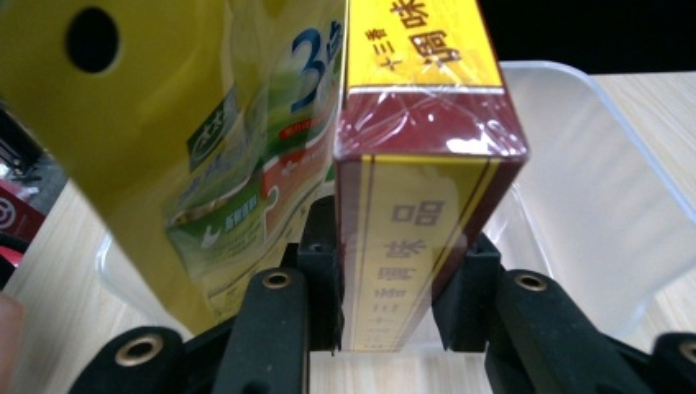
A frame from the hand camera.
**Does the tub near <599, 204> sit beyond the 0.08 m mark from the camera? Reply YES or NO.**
YES

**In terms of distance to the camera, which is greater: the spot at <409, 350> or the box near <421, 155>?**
spot at <409, 350>

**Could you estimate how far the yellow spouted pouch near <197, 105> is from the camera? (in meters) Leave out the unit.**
0.061

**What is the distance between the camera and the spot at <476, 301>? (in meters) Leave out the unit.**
0.075

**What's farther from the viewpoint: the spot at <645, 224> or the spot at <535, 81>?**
spot at <535, 81>

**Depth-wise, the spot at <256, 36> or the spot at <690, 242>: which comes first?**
spot at <256, 36>

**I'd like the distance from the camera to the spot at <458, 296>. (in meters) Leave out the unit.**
0.075

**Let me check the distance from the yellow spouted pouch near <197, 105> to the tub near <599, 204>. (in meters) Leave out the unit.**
0.207

